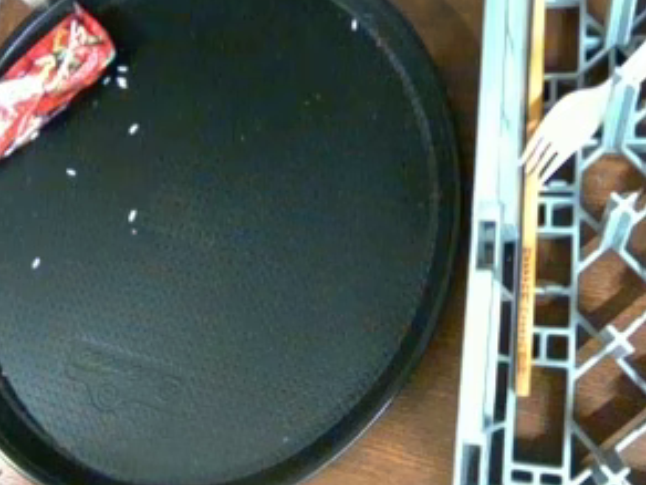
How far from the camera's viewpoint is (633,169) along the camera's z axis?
36.9 centimetres

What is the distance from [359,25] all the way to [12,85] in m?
0.235

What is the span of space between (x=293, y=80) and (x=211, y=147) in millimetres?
66

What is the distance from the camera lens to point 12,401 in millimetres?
464

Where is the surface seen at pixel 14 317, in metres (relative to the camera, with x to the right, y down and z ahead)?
(-0.205, 0.050, 0.477)

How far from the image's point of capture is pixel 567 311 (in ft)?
1.191

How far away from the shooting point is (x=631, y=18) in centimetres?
33.9

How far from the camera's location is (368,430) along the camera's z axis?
0.380m

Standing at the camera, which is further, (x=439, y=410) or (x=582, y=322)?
(x=439, y=410)

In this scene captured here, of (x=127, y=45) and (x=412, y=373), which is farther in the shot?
(x=127, y=45)

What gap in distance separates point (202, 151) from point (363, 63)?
11.5 cm

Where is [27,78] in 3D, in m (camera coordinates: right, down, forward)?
(-0.197, -0.109, 0.476)

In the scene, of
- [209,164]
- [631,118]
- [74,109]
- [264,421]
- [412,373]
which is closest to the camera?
[631,118]

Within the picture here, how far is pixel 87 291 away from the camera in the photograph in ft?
1.519

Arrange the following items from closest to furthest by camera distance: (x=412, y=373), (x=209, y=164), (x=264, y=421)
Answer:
(x=412, y=373)
(x=264, y=421)
(x=209, y=164)

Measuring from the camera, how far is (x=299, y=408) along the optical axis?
0.404 m

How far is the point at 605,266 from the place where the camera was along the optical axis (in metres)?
0.367

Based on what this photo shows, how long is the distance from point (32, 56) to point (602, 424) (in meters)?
0.415

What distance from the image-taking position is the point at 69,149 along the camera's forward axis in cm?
48.7

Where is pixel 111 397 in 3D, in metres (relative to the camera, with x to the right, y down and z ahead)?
(-0.130, 0.095, 0.443)

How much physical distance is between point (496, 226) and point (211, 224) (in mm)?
206

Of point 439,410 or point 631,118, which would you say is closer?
point 631,118

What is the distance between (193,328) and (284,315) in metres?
0.059
